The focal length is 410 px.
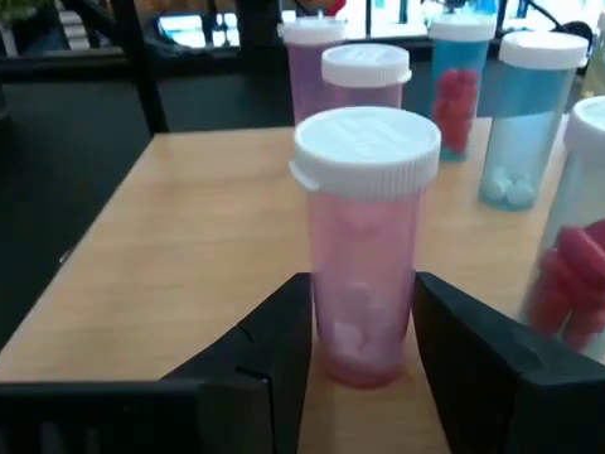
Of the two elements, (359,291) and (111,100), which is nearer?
(359,291)

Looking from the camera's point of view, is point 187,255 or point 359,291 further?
point 187,255

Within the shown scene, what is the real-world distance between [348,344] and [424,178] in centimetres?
4.3

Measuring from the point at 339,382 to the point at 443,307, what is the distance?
32mm

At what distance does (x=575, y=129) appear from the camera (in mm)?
74

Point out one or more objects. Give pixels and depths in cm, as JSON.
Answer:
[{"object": "pink bottle", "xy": [364, 240], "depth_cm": 7.5}]

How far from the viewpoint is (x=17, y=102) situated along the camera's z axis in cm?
45.9

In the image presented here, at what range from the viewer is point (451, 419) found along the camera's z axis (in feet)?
0.280

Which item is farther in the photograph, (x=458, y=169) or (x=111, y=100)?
(x=111, y=100)

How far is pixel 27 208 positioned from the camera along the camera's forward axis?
26.9 centimetres

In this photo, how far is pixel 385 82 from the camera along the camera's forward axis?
11.4 centimetres

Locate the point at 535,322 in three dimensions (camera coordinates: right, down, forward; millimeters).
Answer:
(59, 24, 99)

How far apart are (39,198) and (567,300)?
11.87 inches

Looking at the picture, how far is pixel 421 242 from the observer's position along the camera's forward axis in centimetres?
14.2

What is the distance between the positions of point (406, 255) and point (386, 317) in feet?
0.051

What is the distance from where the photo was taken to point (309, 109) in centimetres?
18.5

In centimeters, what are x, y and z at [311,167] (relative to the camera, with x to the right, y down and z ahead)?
(0.2, -1.0, 7.0)

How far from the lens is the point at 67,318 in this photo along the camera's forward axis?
125mm
